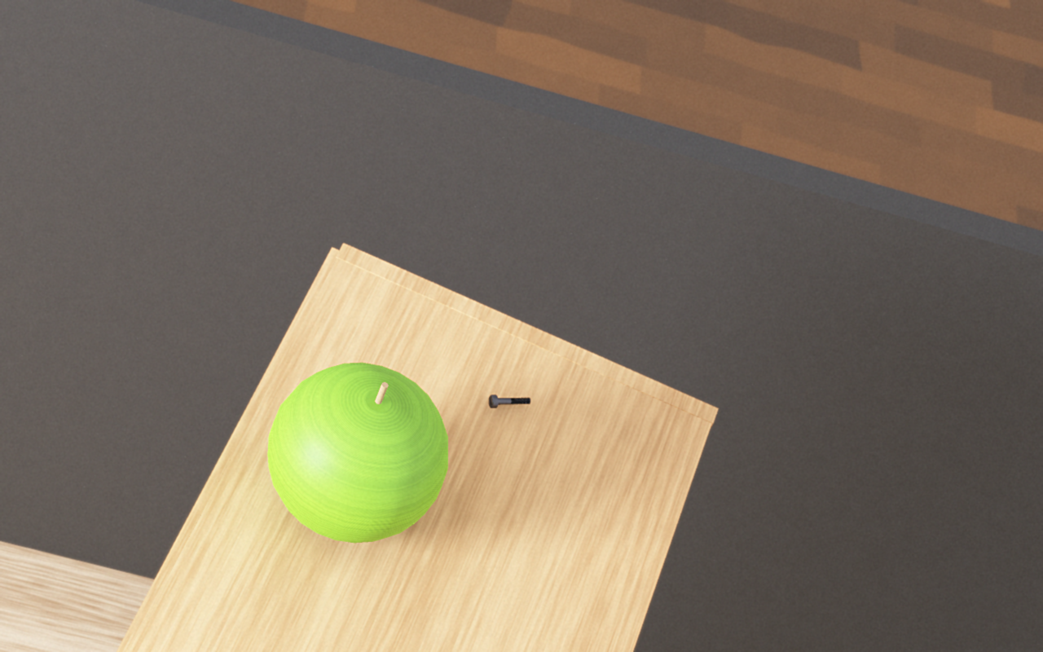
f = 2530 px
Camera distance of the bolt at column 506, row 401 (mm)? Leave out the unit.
1051

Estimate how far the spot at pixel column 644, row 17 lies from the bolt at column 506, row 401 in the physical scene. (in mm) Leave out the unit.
2320

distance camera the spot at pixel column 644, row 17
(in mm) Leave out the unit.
3323

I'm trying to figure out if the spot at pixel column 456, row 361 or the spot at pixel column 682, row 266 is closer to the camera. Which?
spot at pixel column 456, row 361

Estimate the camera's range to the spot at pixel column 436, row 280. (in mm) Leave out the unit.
1428

